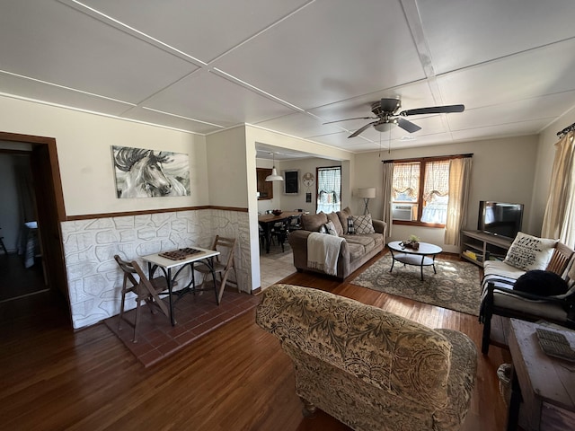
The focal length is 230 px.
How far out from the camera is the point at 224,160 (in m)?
3.32

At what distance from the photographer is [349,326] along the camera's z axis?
100 cm

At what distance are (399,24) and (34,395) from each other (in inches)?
135

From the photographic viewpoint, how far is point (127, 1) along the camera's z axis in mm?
998

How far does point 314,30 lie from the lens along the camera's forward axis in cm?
120

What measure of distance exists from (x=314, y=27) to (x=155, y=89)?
1.45 meters

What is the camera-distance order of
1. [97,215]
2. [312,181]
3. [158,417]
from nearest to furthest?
[158,417] → [97,215] → [312,181]

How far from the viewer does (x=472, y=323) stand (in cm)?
256

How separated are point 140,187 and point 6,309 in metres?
2.27

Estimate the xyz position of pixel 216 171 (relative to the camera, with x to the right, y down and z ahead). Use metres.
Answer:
(-1.07, -0.66, 3.47)

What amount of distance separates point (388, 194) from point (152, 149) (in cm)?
487

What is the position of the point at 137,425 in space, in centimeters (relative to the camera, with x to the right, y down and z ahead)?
(-99, 138, 151)

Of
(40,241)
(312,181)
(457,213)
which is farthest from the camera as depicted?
(312,181)

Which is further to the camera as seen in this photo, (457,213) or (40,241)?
(457,213)

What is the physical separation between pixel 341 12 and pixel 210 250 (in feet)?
8.89

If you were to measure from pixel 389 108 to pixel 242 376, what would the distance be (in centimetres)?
276

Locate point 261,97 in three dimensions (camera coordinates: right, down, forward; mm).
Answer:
(-236, -1090, 2113)

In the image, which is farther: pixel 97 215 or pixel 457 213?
pixel 457 213

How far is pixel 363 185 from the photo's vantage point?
589 cm

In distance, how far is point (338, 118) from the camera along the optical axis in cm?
282

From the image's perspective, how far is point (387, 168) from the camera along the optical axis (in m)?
5.42

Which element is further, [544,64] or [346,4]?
[544,64]

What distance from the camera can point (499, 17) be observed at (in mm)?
1132
